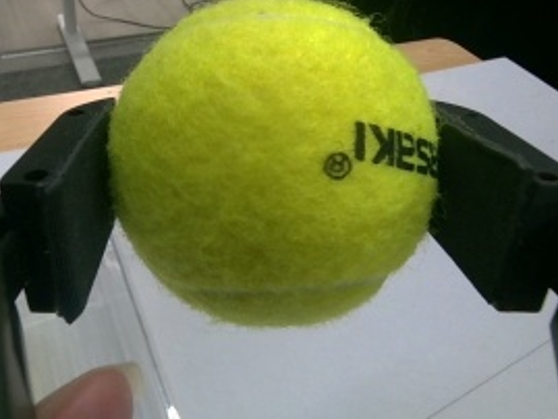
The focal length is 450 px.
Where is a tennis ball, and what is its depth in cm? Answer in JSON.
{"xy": [272, 144], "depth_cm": 7.7}
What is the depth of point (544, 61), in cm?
121.9
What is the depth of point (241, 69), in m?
0.078
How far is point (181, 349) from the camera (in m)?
0.264
